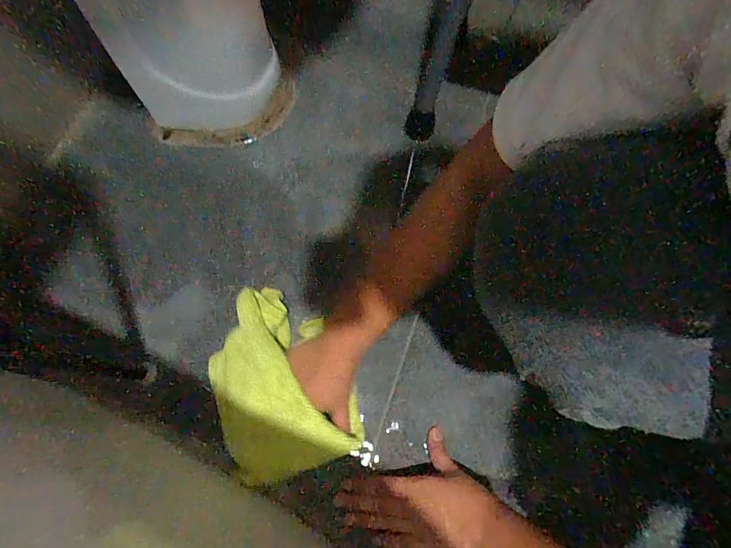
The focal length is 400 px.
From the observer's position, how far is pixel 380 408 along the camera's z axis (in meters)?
0.48

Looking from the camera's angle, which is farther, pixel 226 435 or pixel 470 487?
pixel 226 435

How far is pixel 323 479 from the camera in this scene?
42.7cm

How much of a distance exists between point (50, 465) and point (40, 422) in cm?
4.5

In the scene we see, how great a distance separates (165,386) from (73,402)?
3.56 inches

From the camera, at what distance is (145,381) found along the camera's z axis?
461 millimetres

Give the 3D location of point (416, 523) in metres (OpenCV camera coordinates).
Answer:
(0.046, 0.233, 0.385)

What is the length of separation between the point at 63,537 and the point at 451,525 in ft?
1.10

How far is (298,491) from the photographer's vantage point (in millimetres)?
415

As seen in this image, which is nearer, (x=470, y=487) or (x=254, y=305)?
(x=470, y=487)

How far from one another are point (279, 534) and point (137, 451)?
0.566 ft

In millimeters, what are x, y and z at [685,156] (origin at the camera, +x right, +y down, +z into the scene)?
(157, -58, 204)

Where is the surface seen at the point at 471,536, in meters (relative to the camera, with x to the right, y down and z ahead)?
(0.091, 0.230, 0.363)

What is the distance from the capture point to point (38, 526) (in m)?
0.33

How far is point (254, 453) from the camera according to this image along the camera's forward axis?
43.9 centimetres

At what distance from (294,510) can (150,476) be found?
0.486ft

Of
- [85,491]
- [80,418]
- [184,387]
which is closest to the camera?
[85,491]

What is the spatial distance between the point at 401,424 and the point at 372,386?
53 mm

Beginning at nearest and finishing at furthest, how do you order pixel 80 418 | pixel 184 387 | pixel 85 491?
pixel 85 491 → pixel 80 418 → pixel 184 387

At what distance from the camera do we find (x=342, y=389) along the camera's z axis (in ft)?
1.36

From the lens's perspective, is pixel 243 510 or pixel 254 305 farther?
pixel 254 305

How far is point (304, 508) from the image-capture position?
1.317 ft

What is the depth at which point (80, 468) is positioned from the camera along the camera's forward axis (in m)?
0.38
